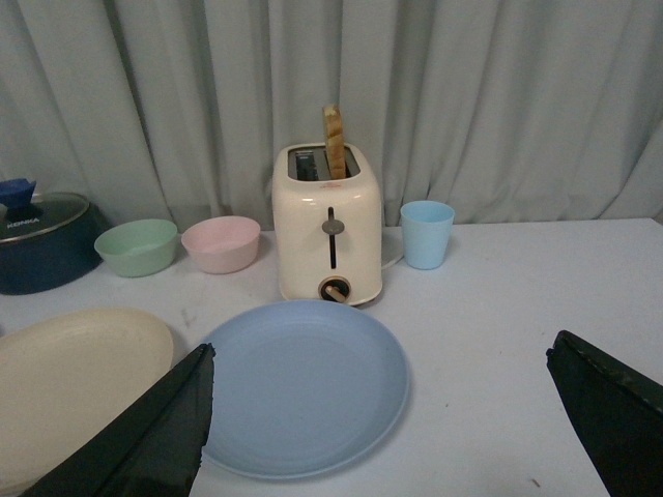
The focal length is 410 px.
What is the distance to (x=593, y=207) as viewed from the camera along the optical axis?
2.374ft

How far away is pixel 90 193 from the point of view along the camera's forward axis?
0.654m

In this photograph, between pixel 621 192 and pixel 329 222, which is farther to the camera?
pixel 621 192

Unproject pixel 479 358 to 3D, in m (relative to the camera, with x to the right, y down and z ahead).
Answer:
(0.161, 0.115, 0.450)

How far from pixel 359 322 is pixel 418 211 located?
0.732 ft

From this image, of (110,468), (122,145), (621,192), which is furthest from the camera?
(621,192)

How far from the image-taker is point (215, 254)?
0.582 meters

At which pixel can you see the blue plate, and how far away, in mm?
(301, 382), 423 mm

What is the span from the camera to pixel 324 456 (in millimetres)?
351

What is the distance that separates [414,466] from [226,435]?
0.550 feet

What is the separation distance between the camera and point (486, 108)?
611 millimetres

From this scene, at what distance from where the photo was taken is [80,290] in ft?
1.918

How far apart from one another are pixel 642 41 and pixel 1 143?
3.057 ft

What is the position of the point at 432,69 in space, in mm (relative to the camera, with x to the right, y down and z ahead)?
(138, -253, 565)

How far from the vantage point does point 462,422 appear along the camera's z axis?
380 mm

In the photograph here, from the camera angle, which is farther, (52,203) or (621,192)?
(621,192)

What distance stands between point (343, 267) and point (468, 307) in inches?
7.01

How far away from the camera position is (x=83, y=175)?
0.638 m
